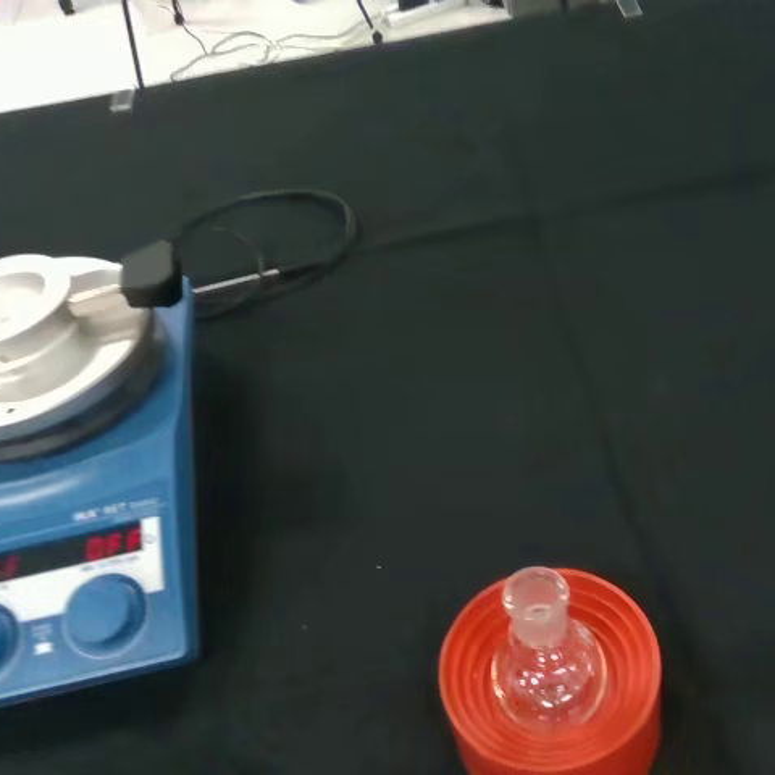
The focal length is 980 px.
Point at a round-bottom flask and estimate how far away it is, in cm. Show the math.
Pixel: (543, 666)
Edges: (496, 656), (593, 637)
Span in pixels = √((593 − 496)² + (656 − 637)²) = 99 px
True span ≈ 4.2 cm
Depth = focal length × true span ÷ span in pixels = 980 × 4.2 ÷ 99 = 41.6 cm
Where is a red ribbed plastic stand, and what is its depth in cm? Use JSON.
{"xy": [561, 751], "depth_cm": 40.2}
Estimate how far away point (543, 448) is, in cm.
57.8
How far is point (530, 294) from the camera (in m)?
0.680
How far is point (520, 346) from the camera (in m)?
0.644
